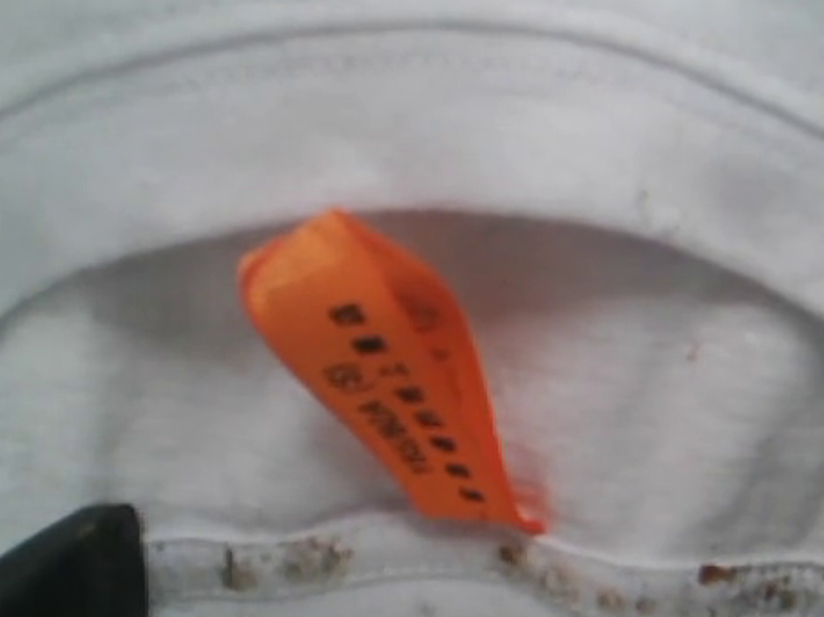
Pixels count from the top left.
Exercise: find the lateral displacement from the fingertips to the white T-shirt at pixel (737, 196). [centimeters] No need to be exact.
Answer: 2 cm to the right
